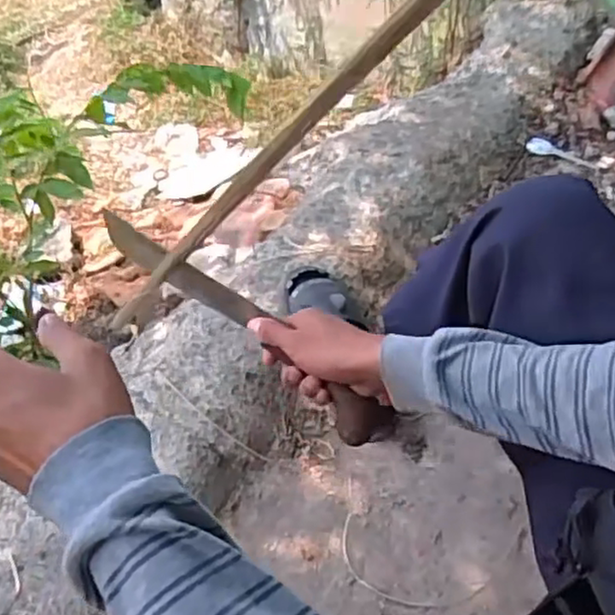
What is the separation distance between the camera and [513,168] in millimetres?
1520

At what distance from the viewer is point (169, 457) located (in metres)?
0.93

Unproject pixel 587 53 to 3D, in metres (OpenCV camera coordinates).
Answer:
(0.683, -0.627, 1.757)

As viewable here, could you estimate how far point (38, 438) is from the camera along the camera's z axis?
0.32 metres

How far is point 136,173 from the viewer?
236.6 cm

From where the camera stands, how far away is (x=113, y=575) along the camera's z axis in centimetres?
29.6

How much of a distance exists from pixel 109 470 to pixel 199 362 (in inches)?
29.33

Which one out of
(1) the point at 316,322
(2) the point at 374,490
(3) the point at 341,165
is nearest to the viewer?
(1) the point at 316,322

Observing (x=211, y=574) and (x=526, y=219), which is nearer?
(x=211, y=574)

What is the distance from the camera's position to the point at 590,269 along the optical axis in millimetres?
553

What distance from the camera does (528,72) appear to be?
1673 millimetres

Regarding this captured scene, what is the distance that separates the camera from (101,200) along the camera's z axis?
2209mm

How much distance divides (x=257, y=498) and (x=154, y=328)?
0.41 metres

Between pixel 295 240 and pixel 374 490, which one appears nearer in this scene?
pixel 374 490

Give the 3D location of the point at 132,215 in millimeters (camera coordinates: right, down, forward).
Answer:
(-569, -296, 2142)

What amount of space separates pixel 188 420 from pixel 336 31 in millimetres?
1777

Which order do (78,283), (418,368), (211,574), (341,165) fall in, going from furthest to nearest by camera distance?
1. (78,283)
2. (341,165)
3. (418,368)
4. (211,574)

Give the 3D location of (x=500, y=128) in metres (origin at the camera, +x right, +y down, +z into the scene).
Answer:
(0.419, -0.394, 1.548)

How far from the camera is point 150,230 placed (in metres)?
2.06

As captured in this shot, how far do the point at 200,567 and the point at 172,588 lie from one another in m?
0.02

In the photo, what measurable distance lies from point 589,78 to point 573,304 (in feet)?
4.40

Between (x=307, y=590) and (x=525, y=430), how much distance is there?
49.6cm
